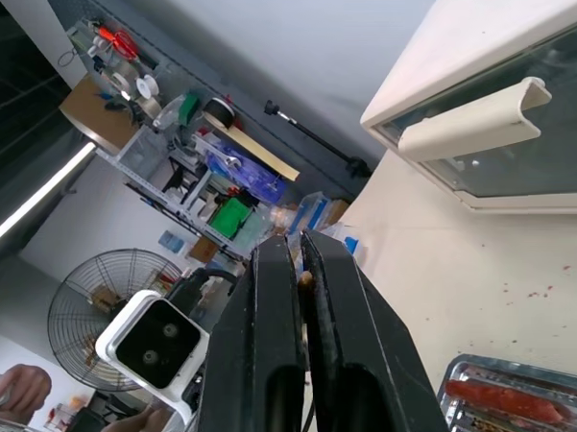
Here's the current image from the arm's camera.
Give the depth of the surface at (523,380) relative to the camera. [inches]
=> 10.9in
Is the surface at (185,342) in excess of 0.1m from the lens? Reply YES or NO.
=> YES
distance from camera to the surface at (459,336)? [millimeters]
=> 382mm
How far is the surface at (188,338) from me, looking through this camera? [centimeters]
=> 22.6cm
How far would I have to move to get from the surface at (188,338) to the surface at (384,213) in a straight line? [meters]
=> 0.540m
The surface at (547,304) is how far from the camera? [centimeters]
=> 32.1cm
